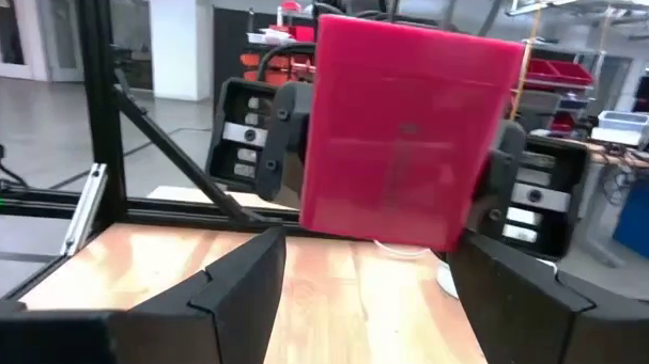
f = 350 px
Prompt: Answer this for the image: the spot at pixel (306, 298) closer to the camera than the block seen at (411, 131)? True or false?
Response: false

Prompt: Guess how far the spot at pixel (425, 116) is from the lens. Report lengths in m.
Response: 0.081 meters

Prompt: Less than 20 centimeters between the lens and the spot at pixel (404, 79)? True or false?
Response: true

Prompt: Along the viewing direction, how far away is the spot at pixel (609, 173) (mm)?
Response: 2356 millimeters

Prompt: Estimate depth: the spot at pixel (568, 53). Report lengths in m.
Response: 3.863 meters

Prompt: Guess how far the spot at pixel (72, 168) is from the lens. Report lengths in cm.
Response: 268.0 centimeters

